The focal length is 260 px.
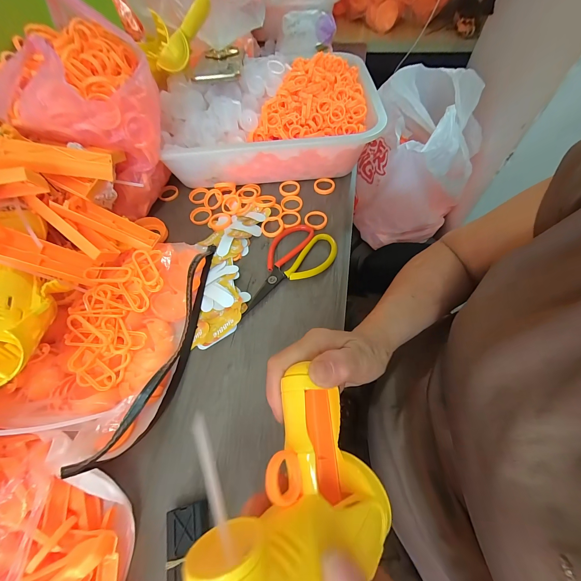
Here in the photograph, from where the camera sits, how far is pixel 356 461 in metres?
0.172

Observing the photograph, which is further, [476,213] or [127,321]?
[476,213]

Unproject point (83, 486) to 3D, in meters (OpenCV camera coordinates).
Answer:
(-0.182, 0.172, 0.228)

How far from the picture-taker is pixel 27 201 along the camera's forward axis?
284 millimetres

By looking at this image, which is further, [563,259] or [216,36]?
[216,36]

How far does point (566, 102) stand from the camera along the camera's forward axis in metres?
0.393

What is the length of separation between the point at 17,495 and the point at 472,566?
0.361 m

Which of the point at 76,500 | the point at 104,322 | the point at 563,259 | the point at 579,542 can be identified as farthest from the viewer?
the point at 104,322

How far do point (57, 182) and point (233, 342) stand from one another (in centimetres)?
27.0

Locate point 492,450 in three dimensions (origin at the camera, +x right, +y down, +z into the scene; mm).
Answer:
(132, 104, 170)

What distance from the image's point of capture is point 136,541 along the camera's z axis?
0.736 ft

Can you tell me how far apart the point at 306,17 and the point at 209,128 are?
47.2 centimetres

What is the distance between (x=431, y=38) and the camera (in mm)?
700

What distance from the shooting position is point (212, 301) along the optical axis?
336 millimetres

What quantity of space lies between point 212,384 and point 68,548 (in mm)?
159

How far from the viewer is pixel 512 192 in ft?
1.645

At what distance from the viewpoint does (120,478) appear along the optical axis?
0.792ft

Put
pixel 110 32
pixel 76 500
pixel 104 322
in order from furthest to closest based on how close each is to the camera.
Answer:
pixel 110 32 > pixel 104 322 > pixel 76 500

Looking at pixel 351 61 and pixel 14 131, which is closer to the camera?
pixel 14 131

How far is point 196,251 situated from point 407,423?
34.0 cm

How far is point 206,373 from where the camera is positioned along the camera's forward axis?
0.985 ft

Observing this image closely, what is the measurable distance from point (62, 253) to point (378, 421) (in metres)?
0.422

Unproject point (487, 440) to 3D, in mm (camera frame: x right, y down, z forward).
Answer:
(132, 101, 175)
